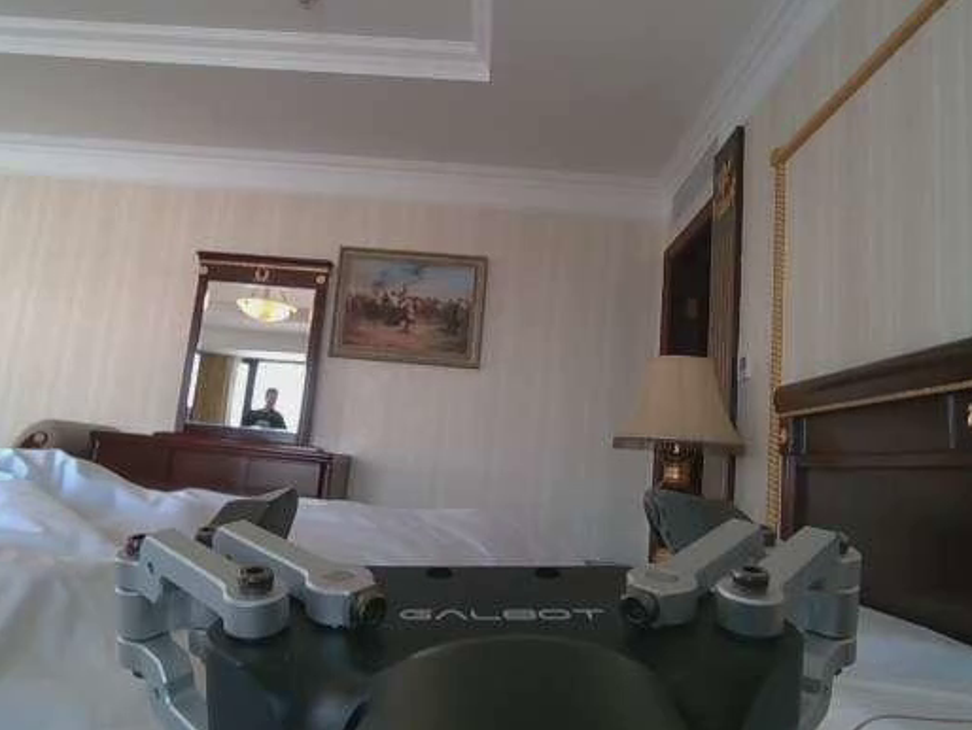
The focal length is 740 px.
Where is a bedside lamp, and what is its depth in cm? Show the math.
Position in the image: (681, 417)
Edge pixels: (641, 387), (719, 447)
Span in the image = sqrt((719 - 641)**2 + (447 - 387)**2) = 98 px
Real span ~ 31.7 cm
Distance from the camera = focal length * real span / span in the image = 740 * 31.7 / 98 = 239.4 cm
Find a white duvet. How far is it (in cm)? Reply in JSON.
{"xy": [21, 695], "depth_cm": 49.6}
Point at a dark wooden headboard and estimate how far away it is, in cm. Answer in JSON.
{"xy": [942, 498], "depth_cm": 133.0}
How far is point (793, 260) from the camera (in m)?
2.213
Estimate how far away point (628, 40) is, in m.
2.741
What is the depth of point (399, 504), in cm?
374.7
